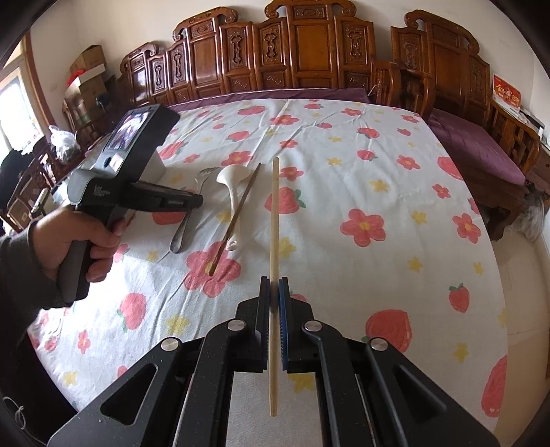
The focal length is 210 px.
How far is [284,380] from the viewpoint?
0.148 m

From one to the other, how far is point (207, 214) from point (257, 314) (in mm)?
217

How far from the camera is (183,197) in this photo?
200mm

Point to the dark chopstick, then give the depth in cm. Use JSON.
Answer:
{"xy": [237, 213], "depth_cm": 26.9}

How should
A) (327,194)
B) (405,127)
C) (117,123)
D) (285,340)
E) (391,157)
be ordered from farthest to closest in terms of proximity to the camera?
(117,123)
(405,127)
(391,157)
(327,194)
(285,340)

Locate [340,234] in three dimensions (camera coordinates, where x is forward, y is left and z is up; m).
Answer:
(0.233, -0.076, -0.002)

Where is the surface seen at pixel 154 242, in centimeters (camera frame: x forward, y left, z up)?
(26.3, 16.7, -1.5)

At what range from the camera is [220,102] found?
0.995 meters

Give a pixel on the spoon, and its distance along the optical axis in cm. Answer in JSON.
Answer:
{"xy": [231, 182], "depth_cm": 28.6}

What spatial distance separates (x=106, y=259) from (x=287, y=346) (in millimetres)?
200

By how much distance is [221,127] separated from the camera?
47.4 cm

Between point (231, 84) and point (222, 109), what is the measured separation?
78.0cm

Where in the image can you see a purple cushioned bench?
(481,151)

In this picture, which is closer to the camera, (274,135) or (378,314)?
(378,314)

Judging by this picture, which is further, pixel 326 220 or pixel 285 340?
pixel 326 220

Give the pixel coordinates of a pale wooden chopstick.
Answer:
(275,213)

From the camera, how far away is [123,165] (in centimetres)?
13.6

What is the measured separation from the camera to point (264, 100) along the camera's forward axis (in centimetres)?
56.8

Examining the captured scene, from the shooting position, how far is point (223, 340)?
0.229ft

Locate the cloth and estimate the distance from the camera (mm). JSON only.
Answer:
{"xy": [343, 206], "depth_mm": 259}

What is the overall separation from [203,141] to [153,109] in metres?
0.306

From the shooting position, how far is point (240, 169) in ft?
0.985

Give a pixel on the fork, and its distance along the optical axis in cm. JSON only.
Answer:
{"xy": [180, 233], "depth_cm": 26.5}
